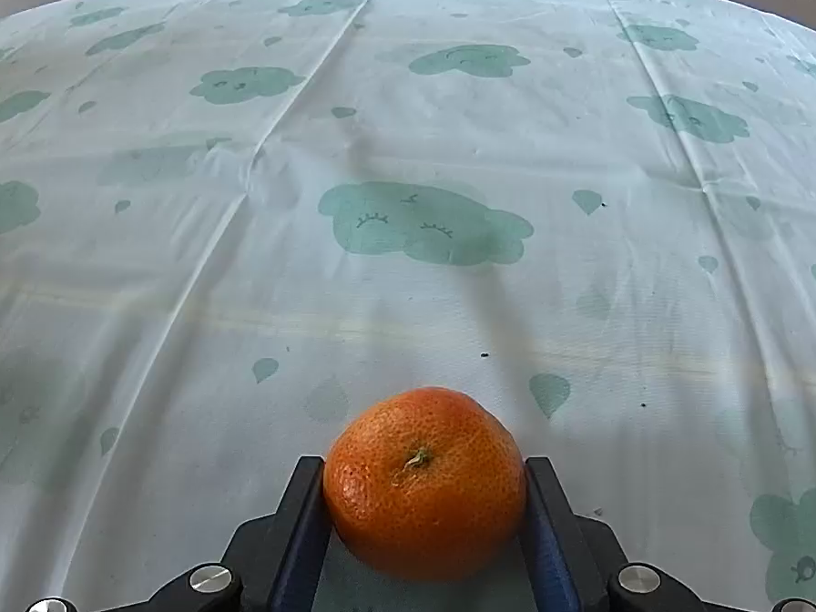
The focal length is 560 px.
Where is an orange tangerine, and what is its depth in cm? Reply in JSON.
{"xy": [425, 482], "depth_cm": 9.7}
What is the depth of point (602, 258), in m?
0.178
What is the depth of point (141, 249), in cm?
18.4
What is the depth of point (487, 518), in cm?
9.7
